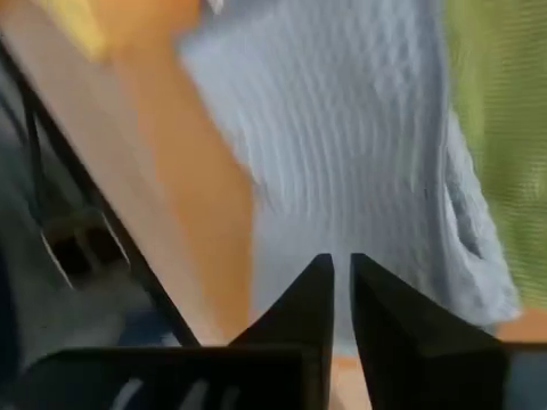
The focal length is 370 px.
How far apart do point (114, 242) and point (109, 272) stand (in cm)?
2.7

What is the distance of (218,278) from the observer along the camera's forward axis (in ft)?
0.83

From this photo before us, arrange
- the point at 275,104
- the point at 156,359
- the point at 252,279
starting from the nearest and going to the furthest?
the point at 156,359 < the point at 275,104 < the point at 252,279

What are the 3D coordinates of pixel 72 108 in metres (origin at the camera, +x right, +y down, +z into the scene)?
(-0.142, -0.069, 0.275)

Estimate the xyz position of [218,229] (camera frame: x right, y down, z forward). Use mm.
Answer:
(-35, 16, 241)

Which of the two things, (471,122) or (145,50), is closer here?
(471,122)

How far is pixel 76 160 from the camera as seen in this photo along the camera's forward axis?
11.32 inches

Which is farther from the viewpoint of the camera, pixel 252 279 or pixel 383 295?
pixel 252 279

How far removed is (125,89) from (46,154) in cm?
10.7

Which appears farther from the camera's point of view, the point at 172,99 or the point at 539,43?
the point at 172,99

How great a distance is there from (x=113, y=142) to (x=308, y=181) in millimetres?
154

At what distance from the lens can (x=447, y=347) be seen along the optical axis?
55 mm

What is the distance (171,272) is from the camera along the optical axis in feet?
0.91

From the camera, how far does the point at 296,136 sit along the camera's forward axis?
0.586ft

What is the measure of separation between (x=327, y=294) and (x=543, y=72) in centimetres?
10.1

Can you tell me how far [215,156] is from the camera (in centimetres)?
22.2

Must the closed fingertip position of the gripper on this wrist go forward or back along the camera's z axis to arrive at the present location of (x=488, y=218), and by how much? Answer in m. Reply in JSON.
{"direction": "forward", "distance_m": 0.026}

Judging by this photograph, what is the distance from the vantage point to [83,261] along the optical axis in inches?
11.77

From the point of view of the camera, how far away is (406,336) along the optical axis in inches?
2.33

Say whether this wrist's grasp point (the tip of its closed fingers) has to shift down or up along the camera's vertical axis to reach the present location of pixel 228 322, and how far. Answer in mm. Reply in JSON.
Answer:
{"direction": "down", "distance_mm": 64}

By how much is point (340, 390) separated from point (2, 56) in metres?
0.34

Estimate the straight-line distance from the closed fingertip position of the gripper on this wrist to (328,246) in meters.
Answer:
0.08

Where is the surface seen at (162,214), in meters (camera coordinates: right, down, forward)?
(-0.076, 0.007, 0.263)

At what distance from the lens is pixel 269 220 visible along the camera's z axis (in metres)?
0.21

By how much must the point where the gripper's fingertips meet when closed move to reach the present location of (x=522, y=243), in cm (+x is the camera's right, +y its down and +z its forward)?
(7.0, -0.5, 1.8)

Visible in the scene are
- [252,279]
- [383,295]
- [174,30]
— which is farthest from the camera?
[252,279]

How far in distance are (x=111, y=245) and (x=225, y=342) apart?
0.11m
